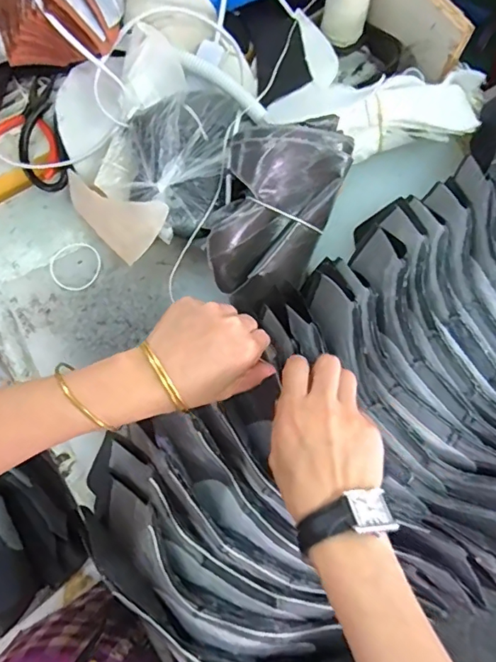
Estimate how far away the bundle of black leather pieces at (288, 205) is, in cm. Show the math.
Endpoints: (328, 117), (247, 314)
Physical size ≈ 19.4 cm
Size in the image = sqrt((328 - 247)^2 + (314 - 117)^2) = 213 px
Focal length ≈ 490 px
Depth = focal length * physical size / size in the image = 490 * 19.4 / 213 = 44.6 cm
